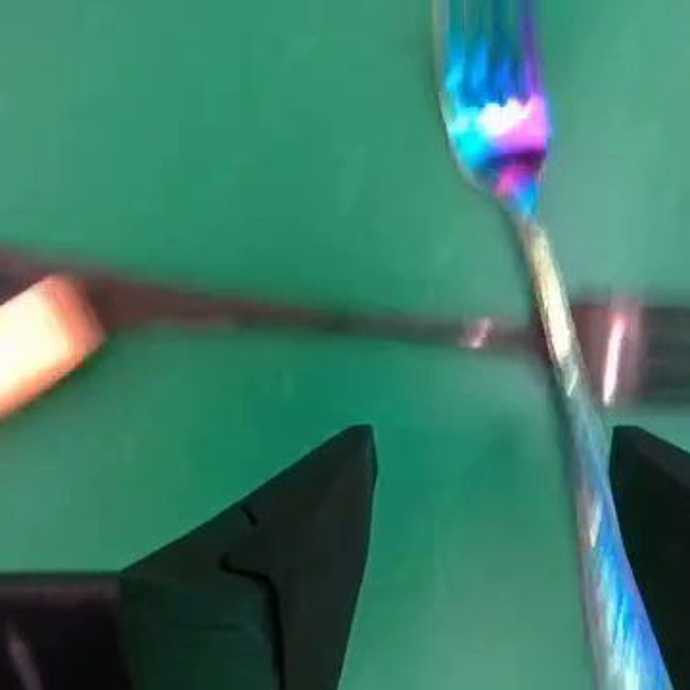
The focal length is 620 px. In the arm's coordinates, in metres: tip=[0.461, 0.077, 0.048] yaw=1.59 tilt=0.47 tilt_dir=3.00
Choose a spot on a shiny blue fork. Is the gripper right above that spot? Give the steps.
Shiny blue fork: pixel (489, 69)
Spot straight below the gripper: (459, 442)
Gap right in the picture ≈ 0.006 m
Gap up in the picture ≈ 0.090 m
Picture right, in the arm's axes = (cos(yaw), sin(yaw)) = (cos(1.59), sin(1.59)) = (-0.019, 1.000)
Picture up, in the arm's axes = (-sin(yaw), cos(yaw)) = (-1.000, -0.019)
Move = gap right * picture right + gap up * picture up = 0.006 * (-0.019, 1.000) + 0.090 * (-1.000, -0.019) = (-0.090, 0.004) m
Goal = tip + move = (0.461, 0.077) + (-0.090, 0.004) = (0.371, 0.081) m
Length of the move = sqrt((-0.090)^2 + 0.004^2) = 0.090 m
Lined up (within 0.02 m)? 0.090 >= 0.02, so no
